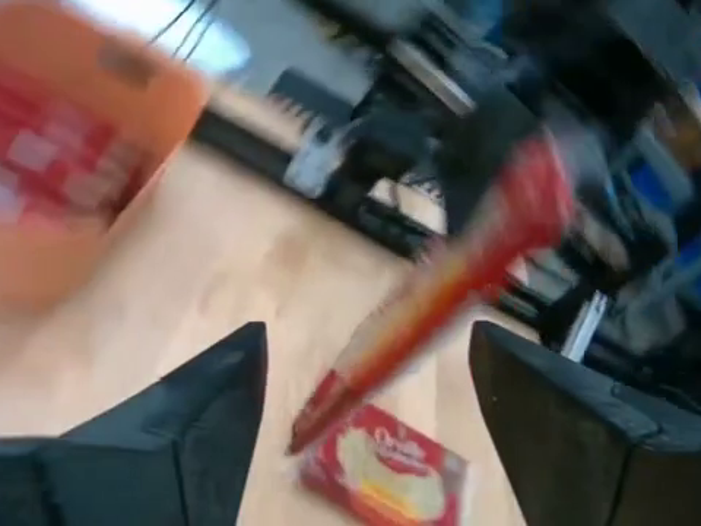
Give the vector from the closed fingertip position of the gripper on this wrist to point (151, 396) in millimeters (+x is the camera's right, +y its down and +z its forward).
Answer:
(-35, 0, -42)

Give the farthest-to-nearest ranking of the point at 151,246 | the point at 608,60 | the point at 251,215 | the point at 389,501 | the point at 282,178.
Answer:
the point at 282,178 → the point at 251,215 → the point at 151,246 → the point at 389,501 → the point at 608,60

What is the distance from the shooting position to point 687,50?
0.710 feet

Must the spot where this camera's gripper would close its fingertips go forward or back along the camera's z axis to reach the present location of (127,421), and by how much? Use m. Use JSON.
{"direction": "back", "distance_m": 0.049}

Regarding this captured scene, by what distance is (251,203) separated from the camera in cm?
57.2

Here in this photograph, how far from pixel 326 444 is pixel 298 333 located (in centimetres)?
11.9

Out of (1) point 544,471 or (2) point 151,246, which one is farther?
(2) point 151,246

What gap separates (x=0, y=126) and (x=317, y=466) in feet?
1.165

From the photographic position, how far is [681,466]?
0.053m

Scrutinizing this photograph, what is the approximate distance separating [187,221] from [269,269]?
102 millimetres

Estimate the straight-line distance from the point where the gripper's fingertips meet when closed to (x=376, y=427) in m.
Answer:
0.360

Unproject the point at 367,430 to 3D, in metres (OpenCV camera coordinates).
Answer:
(0.015, 0.155, 0.437)

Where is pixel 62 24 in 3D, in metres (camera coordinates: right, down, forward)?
(-0.276, -0.228, 0.438)

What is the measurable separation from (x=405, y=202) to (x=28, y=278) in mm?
536

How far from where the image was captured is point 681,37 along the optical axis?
215 mm

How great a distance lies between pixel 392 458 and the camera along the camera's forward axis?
1.414 feet

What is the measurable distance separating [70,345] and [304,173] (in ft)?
1.192

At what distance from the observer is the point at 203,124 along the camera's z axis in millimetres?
597

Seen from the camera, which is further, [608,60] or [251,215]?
[251,215]

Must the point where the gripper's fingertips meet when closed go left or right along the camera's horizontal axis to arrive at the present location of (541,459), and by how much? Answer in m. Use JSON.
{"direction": "right", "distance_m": 0.026}

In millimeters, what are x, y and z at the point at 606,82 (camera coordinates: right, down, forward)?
(124, -88, 235)

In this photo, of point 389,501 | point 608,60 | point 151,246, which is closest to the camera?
point 608,60

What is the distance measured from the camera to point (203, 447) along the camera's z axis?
0.066 metres

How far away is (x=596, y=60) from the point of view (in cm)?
23.0

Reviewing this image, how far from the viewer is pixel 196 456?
0.064 metres

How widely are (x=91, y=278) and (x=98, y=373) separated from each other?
0.091 m

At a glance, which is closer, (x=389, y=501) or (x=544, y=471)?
(x=544, y=471)
